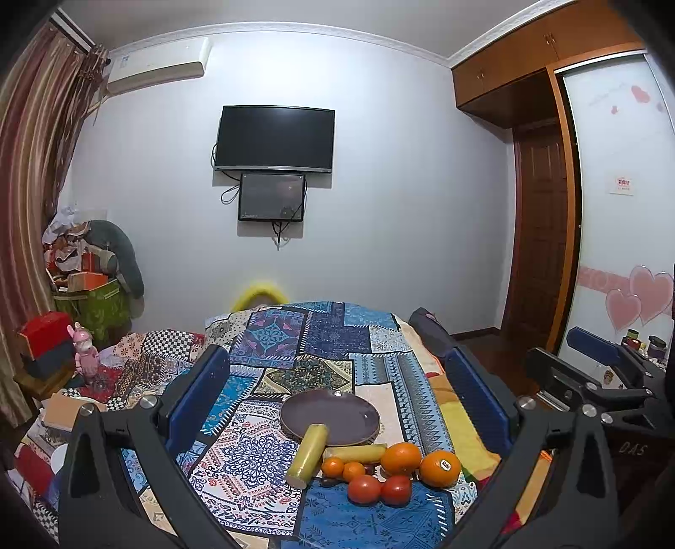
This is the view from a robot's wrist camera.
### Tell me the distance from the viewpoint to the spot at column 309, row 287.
1.67 m

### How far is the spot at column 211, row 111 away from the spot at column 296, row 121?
0.59 m

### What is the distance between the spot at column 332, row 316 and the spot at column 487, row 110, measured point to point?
2.06 m

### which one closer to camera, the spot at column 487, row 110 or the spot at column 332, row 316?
the spot at column 332, row 316

